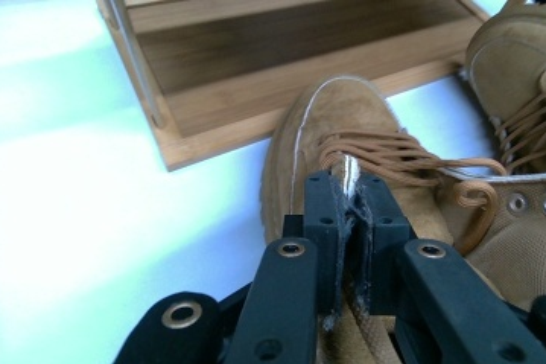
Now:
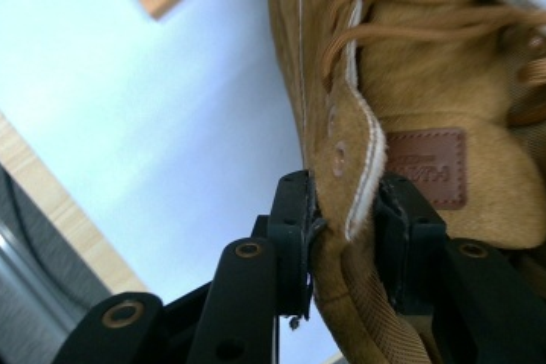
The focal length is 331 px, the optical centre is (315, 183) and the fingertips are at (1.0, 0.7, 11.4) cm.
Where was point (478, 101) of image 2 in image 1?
[429, 229]
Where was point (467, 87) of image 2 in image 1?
[420, 219]
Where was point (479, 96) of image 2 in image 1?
[429, 227]
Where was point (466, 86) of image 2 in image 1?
[419, 218]
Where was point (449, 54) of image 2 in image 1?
[404, 200]
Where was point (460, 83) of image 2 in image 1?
[414, 216]
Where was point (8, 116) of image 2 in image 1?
out of view
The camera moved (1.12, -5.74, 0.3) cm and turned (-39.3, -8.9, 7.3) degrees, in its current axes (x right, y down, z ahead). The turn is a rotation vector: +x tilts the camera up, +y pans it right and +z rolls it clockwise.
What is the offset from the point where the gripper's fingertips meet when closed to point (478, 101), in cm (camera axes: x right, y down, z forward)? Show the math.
In image 1: (429, 229)
Lens distortion: small
Without the rotation = (429, 229) rotated by (39.3, 8.9, -7.3) degrees = (509, -51)
Shift in y = -51 - 101 = -152 px
Pixels from centre = -51 - 183 = -234 px
Depth = (focal length * move down - pixels from centre * move ahead) / shift = (331 * (-5.74) - (-234) * 0.3) / (-152) = (-1899.94 - (-70.2)) / (-152) = -1829.74 / (-152) = 12.0 cm
Right of the camera = (x - centre x) * depth / focal length = (478 - 315) * 12.0 / 331 = 5.9 cm
Down from the camera = (y - centre y) * depth / focal length = (101 - 183) * 12.0 / 331 = -3.0 cm
From the fingertips = (right, down, depth) - fingertips = (5.9, -3.0, 12.0) - (1.0, 0.7, 11.4) = (4.9, -3.7, 0.6) cm
Is that point where the fingertips would close? no
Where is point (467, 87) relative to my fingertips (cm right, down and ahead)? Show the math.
In image 1: (420, 219)
Lens distortion: small
Without the rotation = (420, 219) rotated by (39.3, 8.9, -7.3) degrees = (499, -64)
Shift in y = -64 - 87 = -151 px
Pixels from centre = -64 - 183 = -247 px
Depth = (focal length * move down - pixels from centre * move ahead) / shift = (331 * (-5.74) - (-247) * 0.3) / (-151) = (-1899.94 - (-74.1)) / (-151) = -1825.84 / (-151) = 12.1 cm
Right of the camera = (x - centre x) * depth / focal length = (467 - 315) * 12.1 / 331 = 5.6 cm
Down from the camera = (y - centre y) * depth / focal length = (87 - 183) * 12.1 / 331 = -3.5 cm
From the fingertips = (right, down, depth) - fingertips = (5.6, -3.5, 12.1) - (1.0, 0.7, 11.4) = (4.6, -4.2, 0.7) cm
Is that point where the fingertips would close? no
